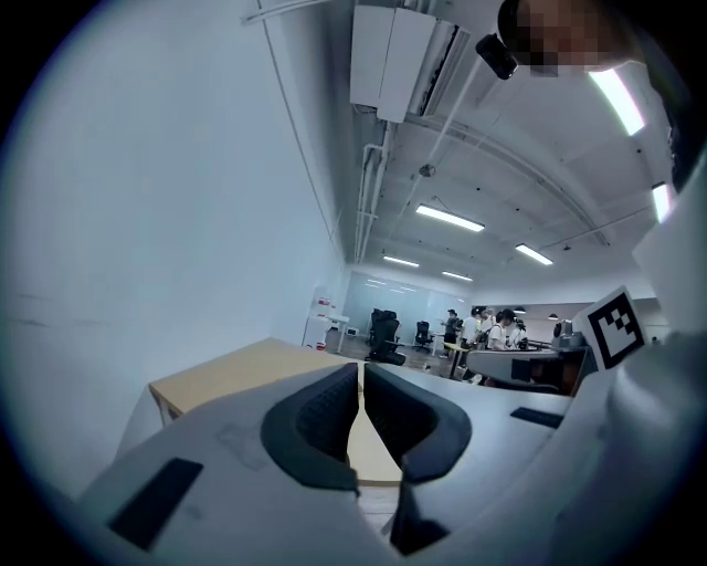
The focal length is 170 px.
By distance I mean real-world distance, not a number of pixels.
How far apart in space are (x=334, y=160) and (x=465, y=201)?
2.63 m

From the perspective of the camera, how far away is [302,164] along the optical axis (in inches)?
39.94

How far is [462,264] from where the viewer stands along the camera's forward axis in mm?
4796

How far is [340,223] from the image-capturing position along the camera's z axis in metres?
3.10

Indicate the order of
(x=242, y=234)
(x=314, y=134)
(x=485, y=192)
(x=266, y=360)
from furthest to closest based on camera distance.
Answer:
1. (x=485, y=192)
2. (x=314, y=134)
3. (x=266, y=360)
4. (x=242, y=234)

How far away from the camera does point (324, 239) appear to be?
7.264ft

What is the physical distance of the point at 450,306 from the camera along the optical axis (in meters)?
4.72

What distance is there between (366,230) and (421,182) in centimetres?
140.6

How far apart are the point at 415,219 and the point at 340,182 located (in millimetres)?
2391

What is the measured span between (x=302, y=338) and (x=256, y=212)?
1867mm

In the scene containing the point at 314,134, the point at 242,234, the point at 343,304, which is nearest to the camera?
the point at 242,234

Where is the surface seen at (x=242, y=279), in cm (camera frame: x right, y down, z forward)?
(-57.3, -2.1, 76.3)

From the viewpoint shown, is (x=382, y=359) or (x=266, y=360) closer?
(x=266, y=360)

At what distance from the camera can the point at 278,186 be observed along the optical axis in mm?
845

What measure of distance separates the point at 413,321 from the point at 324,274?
10.507ft

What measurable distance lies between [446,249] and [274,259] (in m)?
5.06

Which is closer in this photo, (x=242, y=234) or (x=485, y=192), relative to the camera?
(x=242, y=234)

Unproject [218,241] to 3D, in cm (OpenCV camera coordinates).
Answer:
(-54.1, -16.6, 54.6)

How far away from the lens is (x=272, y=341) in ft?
3.73

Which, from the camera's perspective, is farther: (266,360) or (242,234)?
(266,360)

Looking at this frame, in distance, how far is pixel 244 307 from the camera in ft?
2.71

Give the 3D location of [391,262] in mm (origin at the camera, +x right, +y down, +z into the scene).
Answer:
(1113, -620, 4893)

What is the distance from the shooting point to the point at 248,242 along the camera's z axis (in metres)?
0.74
